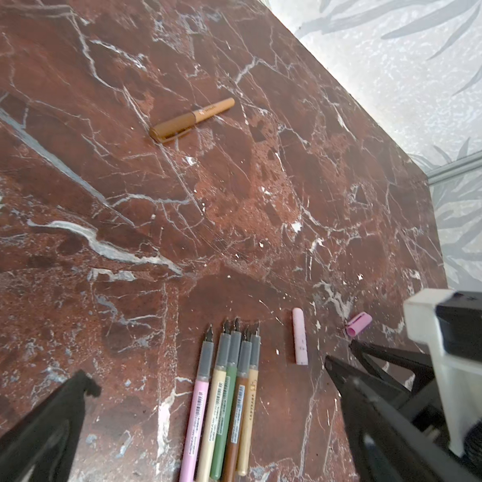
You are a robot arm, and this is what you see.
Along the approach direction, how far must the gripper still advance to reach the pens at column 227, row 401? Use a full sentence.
The pens at column 227, row 401 lies ahead of the gripper tips, along the gripper axis, by 9.3 centimetres.
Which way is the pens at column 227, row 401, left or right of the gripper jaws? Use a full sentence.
Relative to my fingers, the pens at column 227, row 401 is on my right.
